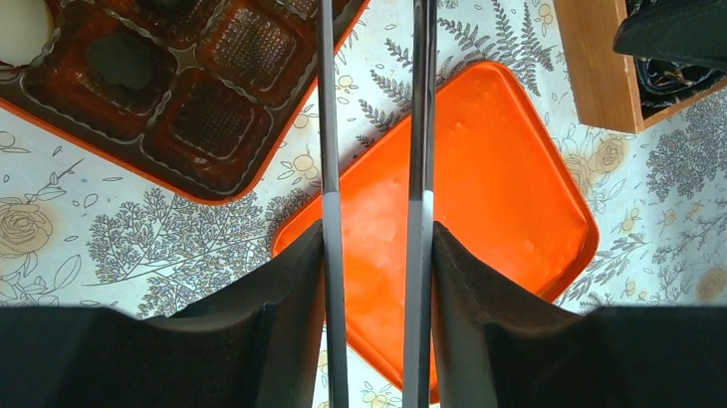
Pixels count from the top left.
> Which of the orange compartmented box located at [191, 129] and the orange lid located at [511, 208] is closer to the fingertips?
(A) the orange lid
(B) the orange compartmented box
B
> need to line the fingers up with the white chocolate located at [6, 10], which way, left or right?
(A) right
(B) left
B
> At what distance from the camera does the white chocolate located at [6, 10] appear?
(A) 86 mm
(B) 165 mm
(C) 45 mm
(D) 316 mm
B
